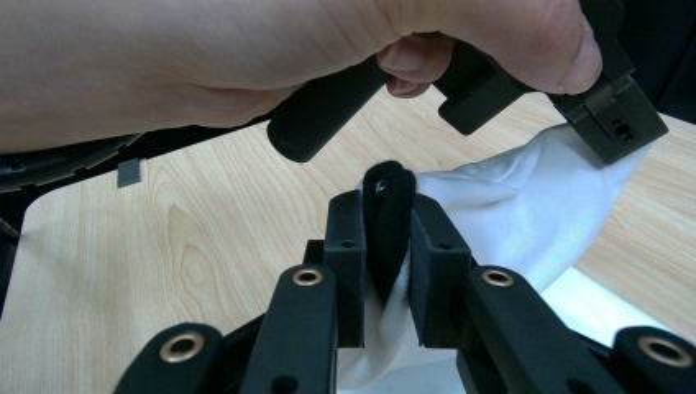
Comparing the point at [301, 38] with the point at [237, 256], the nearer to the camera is the point at [301, 38].
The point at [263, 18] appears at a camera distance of 3 inches.
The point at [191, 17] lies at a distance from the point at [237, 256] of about 9 inches.
